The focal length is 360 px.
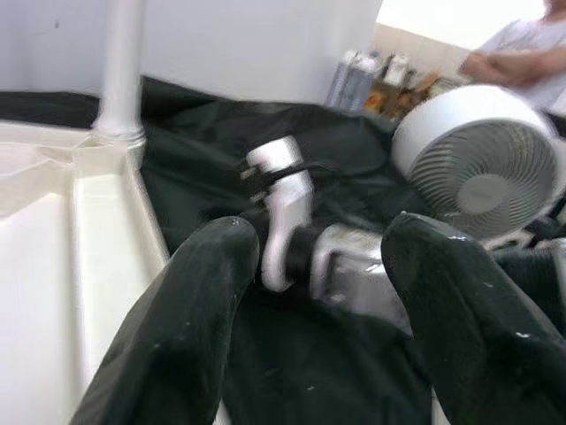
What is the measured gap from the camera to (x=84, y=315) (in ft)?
0.71

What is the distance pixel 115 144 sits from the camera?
14.90 inches

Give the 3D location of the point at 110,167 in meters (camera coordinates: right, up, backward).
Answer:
(-0.187, 0.046, -0.376)

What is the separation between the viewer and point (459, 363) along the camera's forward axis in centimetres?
6.3

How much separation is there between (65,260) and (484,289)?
0.937ft

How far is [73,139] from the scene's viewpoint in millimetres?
365

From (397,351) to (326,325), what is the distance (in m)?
0.06

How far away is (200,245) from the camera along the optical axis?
0.07 meters

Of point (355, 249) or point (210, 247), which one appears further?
point (355, 249)

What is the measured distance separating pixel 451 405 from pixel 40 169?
1.203 feet

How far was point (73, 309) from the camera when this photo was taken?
0.744 ft

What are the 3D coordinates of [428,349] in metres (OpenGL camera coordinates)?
(0.029, -0.029, -0.074)

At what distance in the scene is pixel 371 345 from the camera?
0.31 m

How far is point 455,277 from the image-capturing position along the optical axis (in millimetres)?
66

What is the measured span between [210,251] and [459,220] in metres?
0.60

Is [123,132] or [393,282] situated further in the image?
[123,132]

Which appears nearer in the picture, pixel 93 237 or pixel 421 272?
pixel 421 272
